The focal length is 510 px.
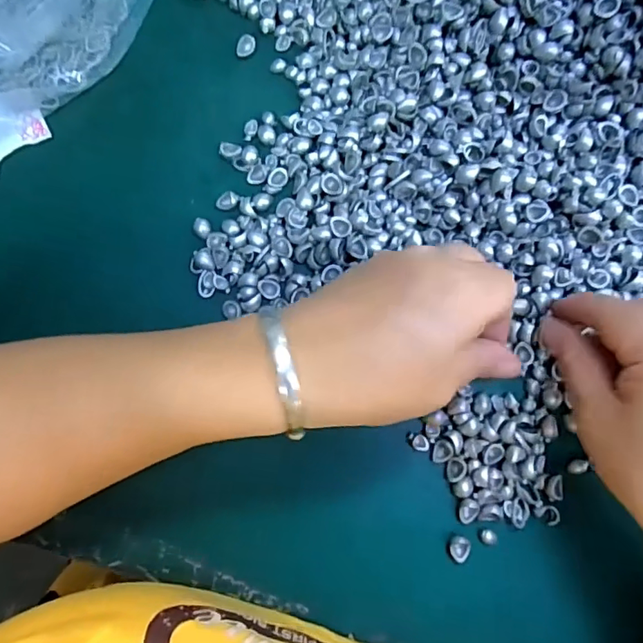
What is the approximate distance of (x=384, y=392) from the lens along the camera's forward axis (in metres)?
0.191

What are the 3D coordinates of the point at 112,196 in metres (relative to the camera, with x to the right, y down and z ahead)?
(-0.120, -0.072, 0.285)

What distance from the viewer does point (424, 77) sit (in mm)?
283

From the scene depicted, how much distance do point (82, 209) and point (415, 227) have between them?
18.9 centimetres

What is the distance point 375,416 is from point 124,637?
0.386 ft

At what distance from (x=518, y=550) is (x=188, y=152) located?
0.919 ft

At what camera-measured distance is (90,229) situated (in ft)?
0.924

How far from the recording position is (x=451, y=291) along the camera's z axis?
194mm

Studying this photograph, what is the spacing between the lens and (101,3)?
0.292m

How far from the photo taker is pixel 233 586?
0.856 ft

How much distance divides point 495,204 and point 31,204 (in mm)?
259

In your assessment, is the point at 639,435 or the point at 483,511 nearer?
the point at 639,435

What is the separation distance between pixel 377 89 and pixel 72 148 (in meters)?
0.180

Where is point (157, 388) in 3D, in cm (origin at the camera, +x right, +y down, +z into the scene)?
(-6.4, 2.6, 19.6)

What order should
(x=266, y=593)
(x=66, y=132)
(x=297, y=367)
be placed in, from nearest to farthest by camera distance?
1. (x=297, y=367)
2. (x=266, y=593)
3. (x=66, y=132)

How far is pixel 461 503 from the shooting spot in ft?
0.865

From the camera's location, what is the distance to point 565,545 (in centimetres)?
27.1

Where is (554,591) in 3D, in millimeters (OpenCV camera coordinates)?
(119, 139, 267)

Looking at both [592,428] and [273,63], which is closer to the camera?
[592,428]

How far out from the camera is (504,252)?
0.275 m

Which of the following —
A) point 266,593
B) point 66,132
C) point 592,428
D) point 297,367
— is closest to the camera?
point 297,367

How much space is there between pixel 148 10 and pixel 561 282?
0.938 feet

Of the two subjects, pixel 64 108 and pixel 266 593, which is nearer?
pixel 266 593
